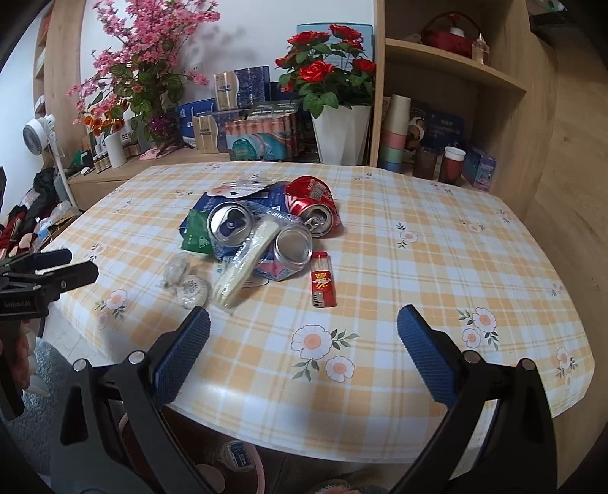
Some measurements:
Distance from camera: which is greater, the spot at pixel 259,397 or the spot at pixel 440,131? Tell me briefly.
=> The spot at pixel 440,131 is the more distant one.
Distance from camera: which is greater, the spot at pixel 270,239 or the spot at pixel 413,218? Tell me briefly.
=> The spot at pixel 413,218 is the more distant one.
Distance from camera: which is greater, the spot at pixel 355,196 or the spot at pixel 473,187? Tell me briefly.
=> The spot at pixel 473,187 is the more distant one.
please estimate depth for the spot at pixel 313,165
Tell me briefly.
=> 58.8cm from the camera.
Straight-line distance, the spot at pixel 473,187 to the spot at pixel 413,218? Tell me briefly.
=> Straight line: 42.0cm.
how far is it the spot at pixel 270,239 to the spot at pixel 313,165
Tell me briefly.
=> I get 38.5cm.
